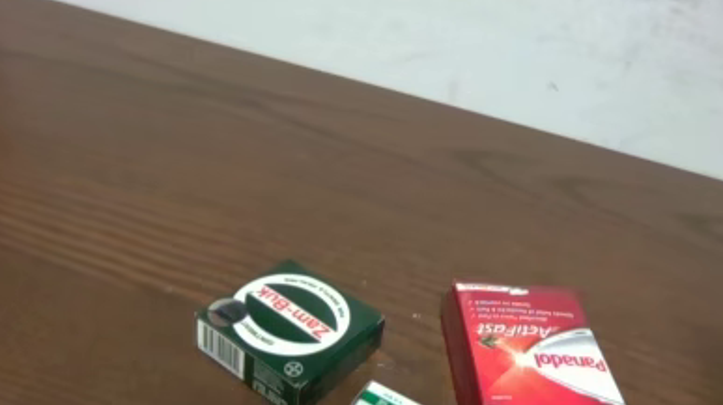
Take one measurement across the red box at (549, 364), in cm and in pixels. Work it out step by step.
Real size ≈ 7.7 cm
Opposite edges: (451, 361), (608, 367)
Size in pixels = √((608 - 451)² + (367 - 361)²) = 157 px
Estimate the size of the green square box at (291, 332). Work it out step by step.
Real size ≈ 6.5 cm
Opposite edges: (238, 292), (347, 374)
Size in pixels = √((347 - 238)² + (374 - 292)²) = 136 px
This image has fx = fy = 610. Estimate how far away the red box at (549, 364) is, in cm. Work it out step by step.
Depth = focal length · real size / size in pixels = 610 · 7.7 / 157 = 29.9 cm
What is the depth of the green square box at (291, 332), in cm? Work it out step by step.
Depth = focal length · real size / size in pixels = 610 · 6.5 / 136 = 29.2 cm
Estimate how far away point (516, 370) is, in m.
0.28
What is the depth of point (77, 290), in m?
0.31
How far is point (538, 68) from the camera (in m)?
0.55
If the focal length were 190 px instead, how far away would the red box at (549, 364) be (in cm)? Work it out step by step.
Depth = focal length · real size / size in pixels = 190 · 7.7 / 157 = 9.3 cm
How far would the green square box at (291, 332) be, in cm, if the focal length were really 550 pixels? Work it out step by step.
Depth = focal length · real size / size in pixels = 550 · 6.5 / 136 = 26.3 cm
